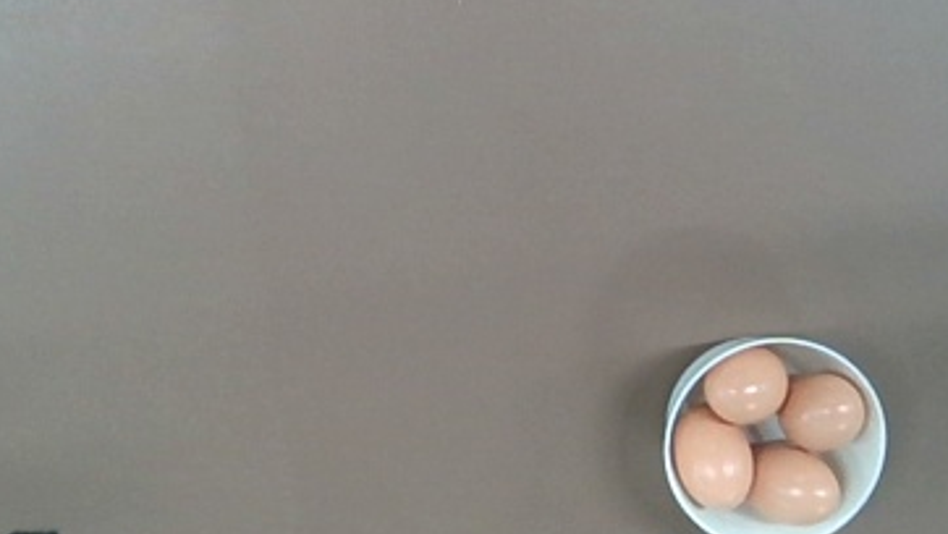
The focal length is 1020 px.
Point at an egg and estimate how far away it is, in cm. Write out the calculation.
Pixel: (711, 451)
Edges: (713, 417), (713, 506)
Size in pixels = 506 - 417 = 89 px
Actual size ~ 4.6 cm
Distance from the camera = focal length * actual size / size in pixels = 1020 * 4.6 / 89 = 52.7 cm
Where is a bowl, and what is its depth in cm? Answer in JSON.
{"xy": [857, 464], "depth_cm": 55.6}
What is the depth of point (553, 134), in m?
0.563
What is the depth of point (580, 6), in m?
0.554
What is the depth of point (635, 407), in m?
0.583
